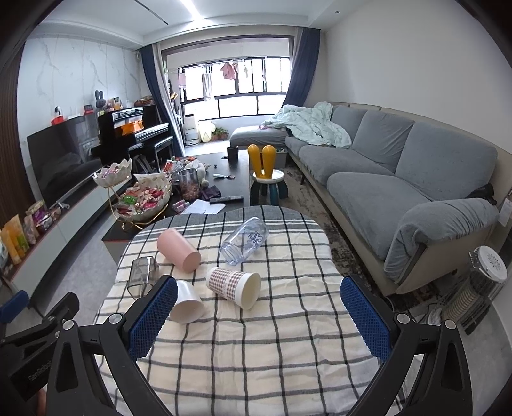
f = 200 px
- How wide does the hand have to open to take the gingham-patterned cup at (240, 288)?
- 5.5 centimetres wide.
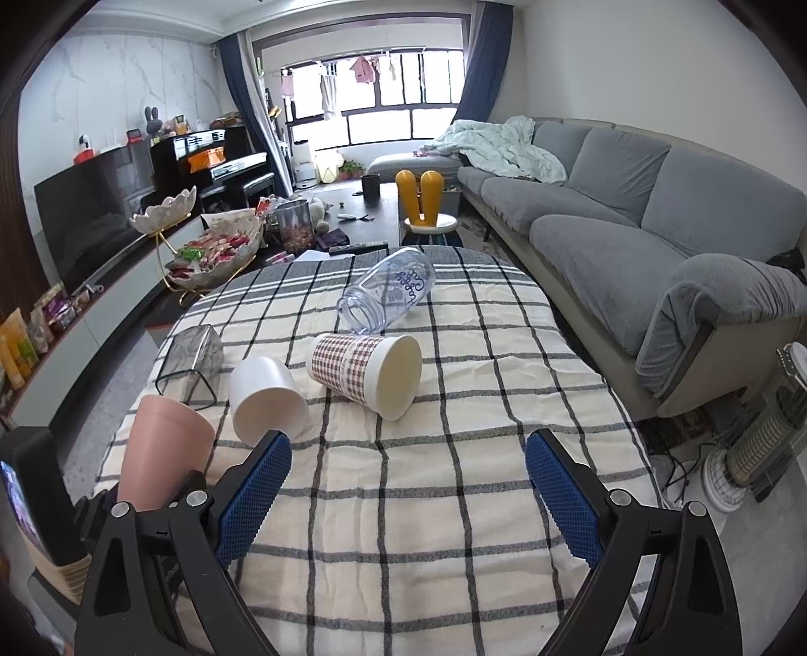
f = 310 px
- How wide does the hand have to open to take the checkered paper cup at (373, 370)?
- 5.9 centimetres wide.
